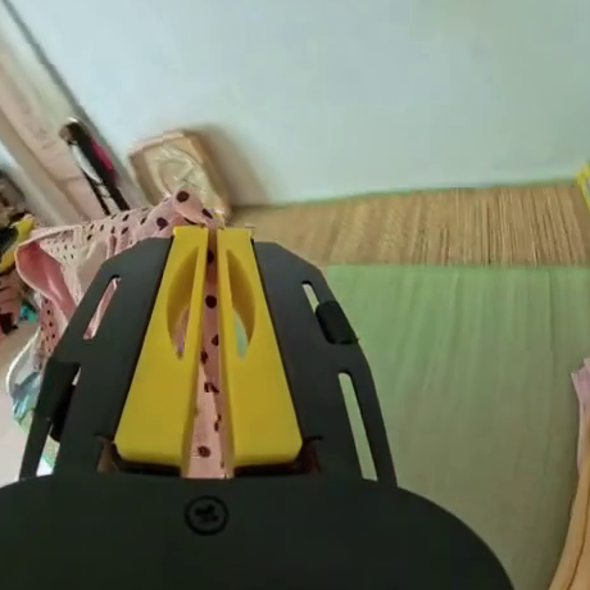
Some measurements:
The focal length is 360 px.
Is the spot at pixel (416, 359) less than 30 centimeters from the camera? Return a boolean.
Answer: False
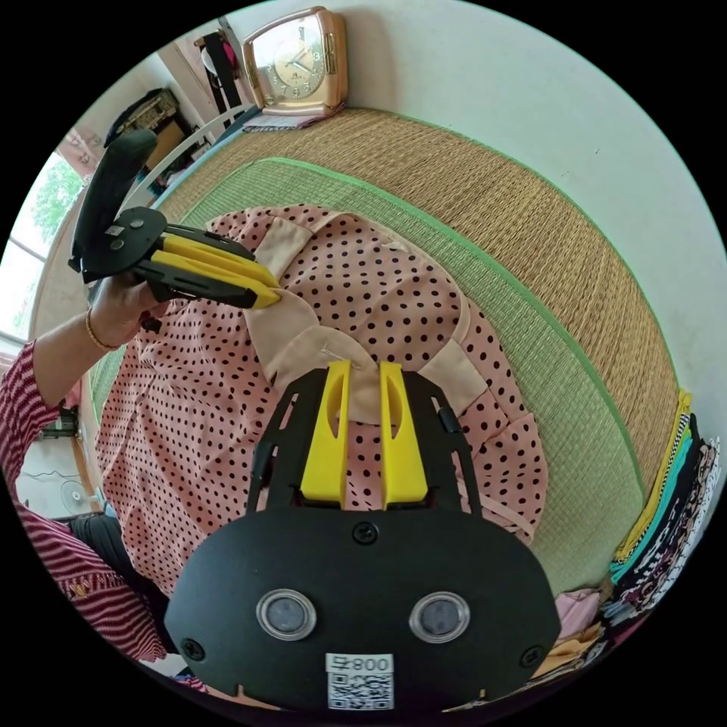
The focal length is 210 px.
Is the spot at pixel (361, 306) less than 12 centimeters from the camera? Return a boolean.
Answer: False
